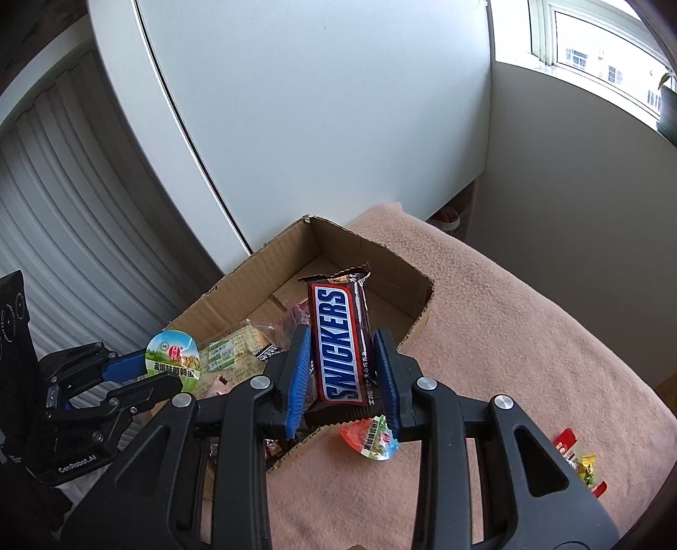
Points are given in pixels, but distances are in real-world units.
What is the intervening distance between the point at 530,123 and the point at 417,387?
0.633 metres

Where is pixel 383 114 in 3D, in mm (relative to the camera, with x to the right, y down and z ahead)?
(59, -202, 300)

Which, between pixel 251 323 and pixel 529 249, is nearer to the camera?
pixel 251 323

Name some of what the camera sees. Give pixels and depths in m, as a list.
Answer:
- orange jelly cup [370, 436]: 0.167 m
- pink-brown cloth [529, 360]: 0.185 m

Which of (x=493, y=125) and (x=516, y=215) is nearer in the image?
(x=493, y=125)

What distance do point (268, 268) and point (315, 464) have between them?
7.84 inches

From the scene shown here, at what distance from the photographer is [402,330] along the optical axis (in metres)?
0.235

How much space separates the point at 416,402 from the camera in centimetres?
7.3

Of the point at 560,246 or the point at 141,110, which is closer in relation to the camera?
the point at 141,110

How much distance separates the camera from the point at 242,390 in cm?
7.2

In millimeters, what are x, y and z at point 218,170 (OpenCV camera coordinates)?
(-111, -90, 212)

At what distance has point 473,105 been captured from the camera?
1.357ft

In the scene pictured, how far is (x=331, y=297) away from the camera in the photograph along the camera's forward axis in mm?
122

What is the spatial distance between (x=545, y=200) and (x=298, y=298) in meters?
0.622

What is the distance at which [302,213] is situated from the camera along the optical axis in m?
0.307

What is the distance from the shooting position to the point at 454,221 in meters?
0.643

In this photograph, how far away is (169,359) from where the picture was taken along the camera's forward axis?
0.415ft

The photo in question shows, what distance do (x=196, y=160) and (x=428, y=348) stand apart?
0.878ft
